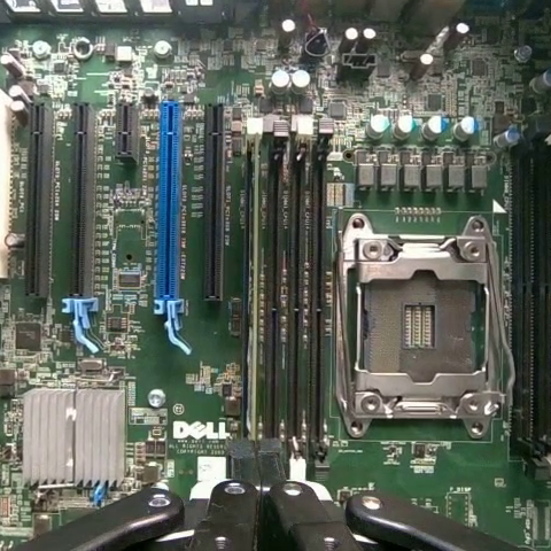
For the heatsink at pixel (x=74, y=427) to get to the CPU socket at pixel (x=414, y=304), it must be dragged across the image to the right.
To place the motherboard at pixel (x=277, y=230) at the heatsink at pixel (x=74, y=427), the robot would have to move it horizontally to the left in the image.
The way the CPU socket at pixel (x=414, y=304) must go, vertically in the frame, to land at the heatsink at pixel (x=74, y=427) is down.
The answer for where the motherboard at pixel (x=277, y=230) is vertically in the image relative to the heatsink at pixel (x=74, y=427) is up.
